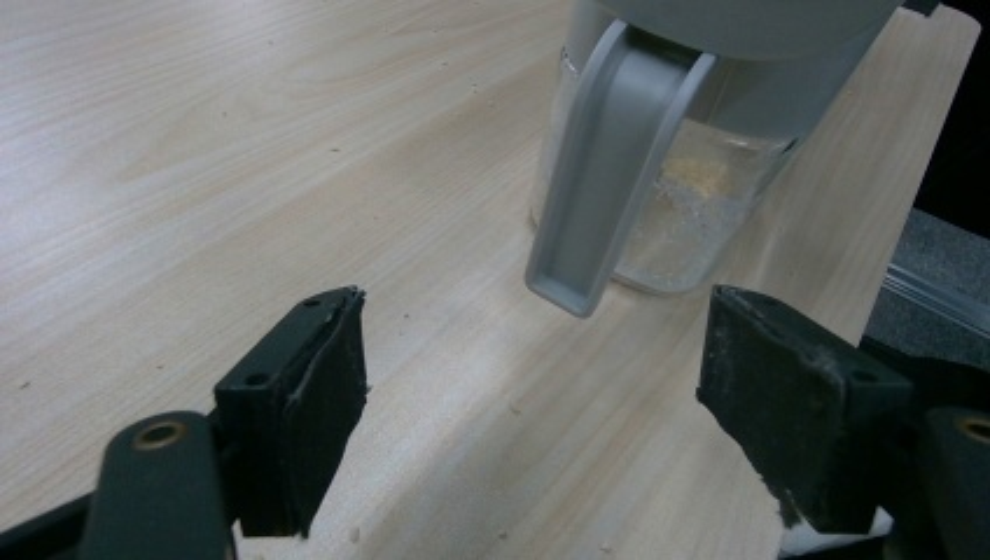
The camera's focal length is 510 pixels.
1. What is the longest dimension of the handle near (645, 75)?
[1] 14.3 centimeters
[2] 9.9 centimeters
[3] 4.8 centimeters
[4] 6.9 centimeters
4
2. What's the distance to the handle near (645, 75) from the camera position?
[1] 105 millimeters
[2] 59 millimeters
1
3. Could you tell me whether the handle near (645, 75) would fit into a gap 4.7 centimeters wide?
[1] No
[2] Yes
2
